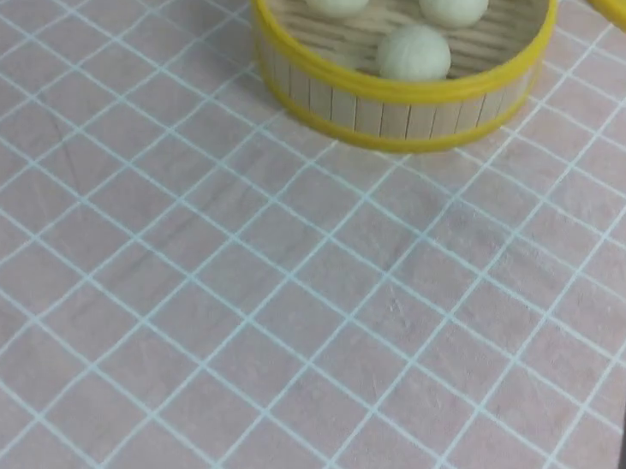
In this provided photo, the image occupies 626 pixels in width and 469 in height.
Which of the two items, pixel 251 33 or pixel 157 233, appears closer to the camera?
pixel 157 233

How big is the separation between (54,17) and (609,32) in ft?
1.446

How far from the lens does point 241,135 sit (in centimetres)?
55.9

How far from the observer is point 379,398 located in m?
0.448

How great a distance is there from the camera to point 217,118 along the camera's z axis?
0.568 meters

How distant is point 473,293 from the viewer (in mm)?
486

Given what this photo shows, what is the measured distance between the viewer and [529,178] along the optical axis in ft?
1.758

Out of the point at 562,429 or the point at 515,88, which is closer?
the point at 562,429

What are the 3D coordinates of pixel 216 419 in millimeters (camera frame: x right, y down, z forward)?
(-55, 105, 443)

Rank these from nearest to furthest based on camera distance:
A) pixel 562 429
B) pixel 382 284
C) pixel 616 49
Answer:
pixel 562 429 < pixel 382 284 < pixel 616 49

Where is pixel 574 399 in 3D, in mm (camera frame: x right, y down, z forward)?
(153, 97, 446)

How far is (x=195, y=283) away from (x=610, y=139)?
313mm

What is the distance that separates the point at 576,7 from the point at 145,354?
0.443 m

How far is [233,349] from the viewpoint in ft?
1.531

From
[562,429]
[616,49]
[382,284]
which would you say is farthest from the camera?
[616,49]

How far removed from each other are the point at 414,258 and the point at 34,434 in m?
0.247

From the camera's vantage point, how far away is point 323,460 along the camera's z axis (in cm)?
42.8

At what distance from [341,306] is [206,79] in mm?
218

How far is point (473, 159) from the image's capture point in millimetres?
546

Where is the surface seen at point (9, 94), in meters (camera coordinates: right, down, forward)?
(-0.219, -0.101, 0.585)

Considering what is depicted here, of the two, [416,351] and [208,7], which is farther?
[208,7]

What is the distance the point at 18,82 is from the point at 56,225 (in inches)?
5.41

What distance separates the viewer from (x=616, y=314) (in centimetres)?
47.6
